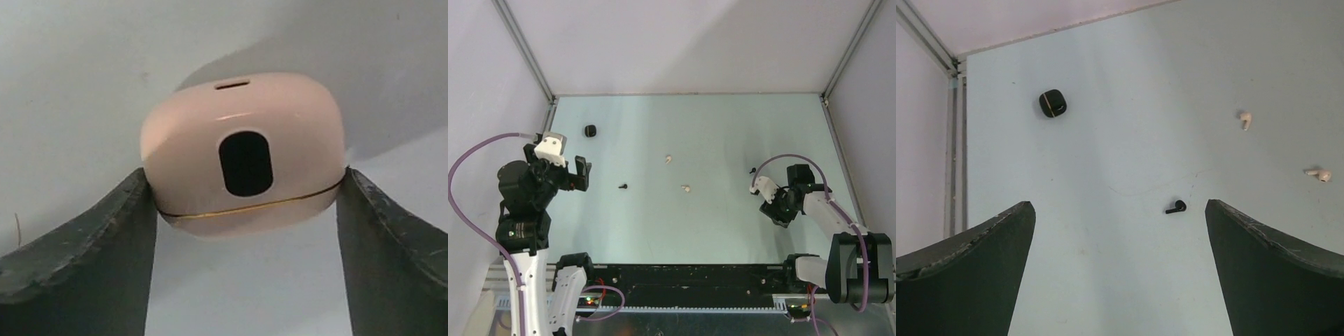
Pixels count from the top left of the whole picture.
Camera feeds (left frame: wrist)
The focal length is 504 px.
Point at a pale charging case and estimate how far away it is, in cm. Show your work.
Position in the image: (283, 119)
Edge pixels: (146, 172), (343, 138)
Apparent size = √((343 - 146)² + (172 - 138)²) = 200 px
Real size ≈ 5.2 cm
Depth = focal length × real size / apparent size = 504 × 5.2 / 200 = 13.1 cm
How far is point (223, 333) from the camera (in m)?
0.194
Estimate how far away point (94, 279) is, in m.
0.084
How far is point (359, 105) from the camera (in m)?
0.147
